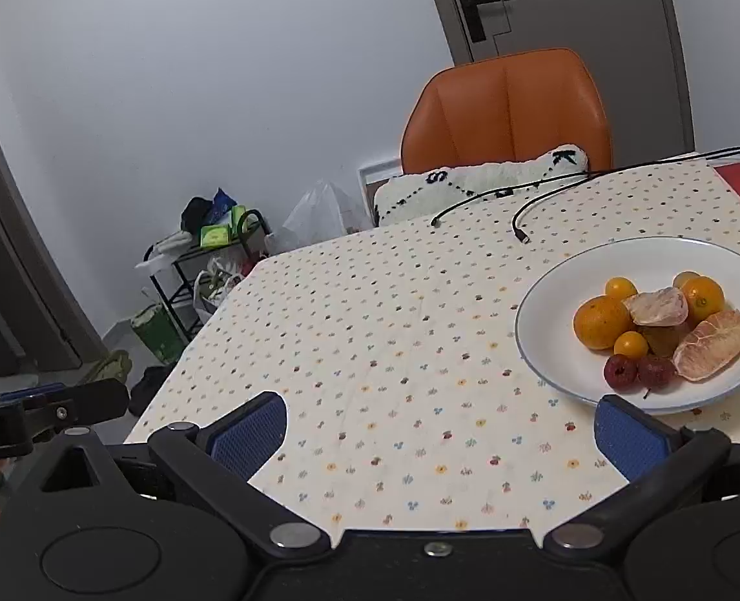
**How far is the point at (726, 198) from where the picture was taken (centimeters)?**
approx. 44.4 cm

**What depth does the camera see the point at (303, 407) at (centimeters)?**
approx. 43.2 cm

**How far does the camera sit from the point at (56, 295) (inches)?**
approx. 97.9 in

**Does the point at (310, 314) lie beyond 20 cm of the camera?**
yes

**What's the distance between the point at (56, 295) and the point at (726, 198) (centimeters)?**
approx. 310.5 cm

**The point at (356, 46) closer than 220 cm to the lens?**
yes

